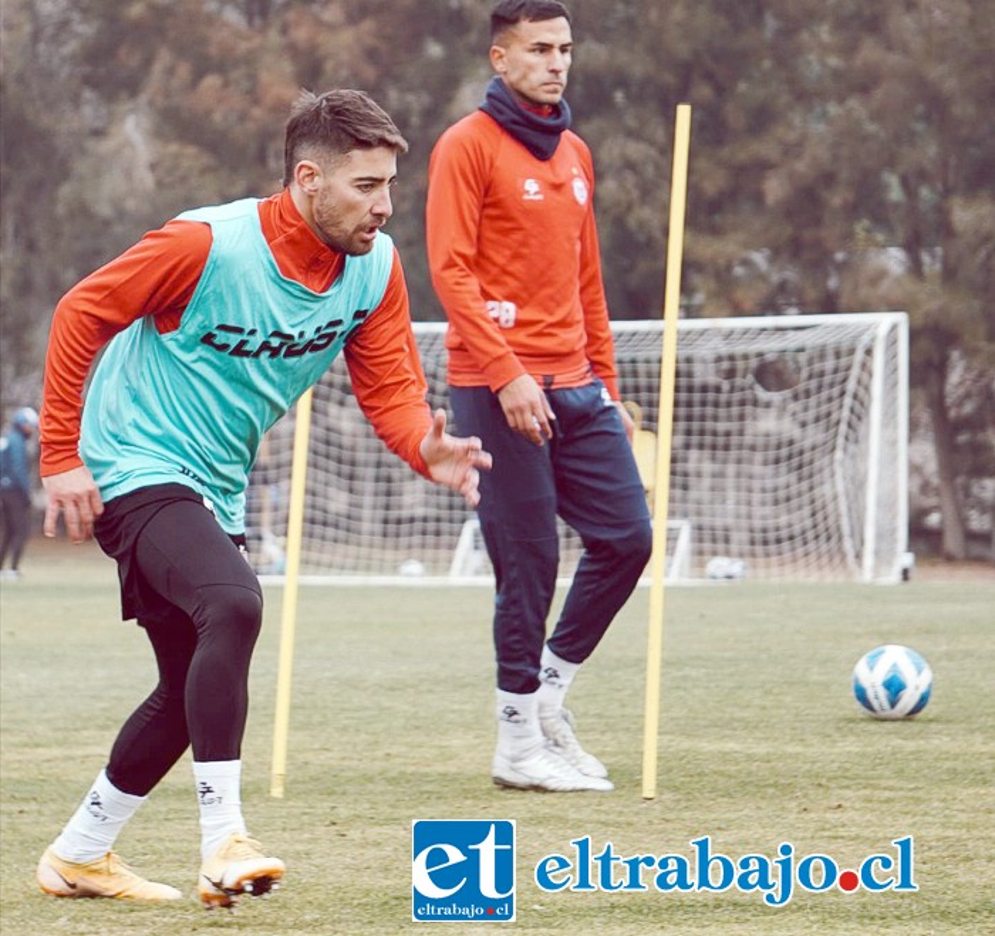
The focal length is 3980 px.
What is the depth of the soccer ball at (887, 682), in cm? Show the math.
Endpoints: (851, 681), (933, 681)
Actual size ≈ 29.6 cm
Size in the image = 933 - 851 = 82 px
Depth = focal length * actual size / size in the image = 3980 * 29.6 / 82 = 1436.7 cm
